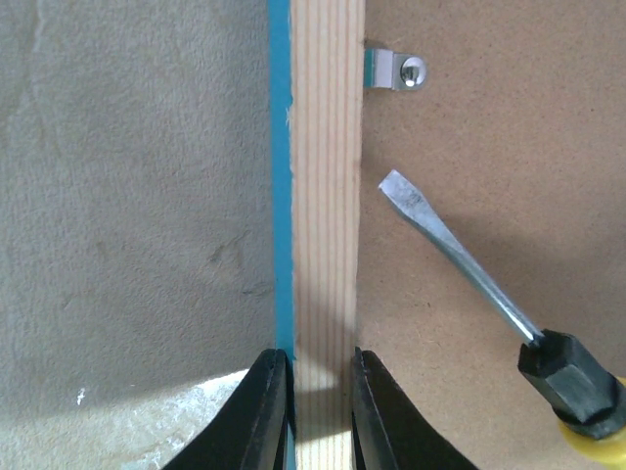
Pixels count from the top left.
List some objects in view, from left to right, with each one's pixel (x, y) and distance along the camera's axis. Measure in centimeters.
1. small metal clip: [390, 70]; 8.6 cm
2. silver screw: [413, 71]; 8.8 cm
3. yellow black screwdriver: [588, 401]; 7.4 cm

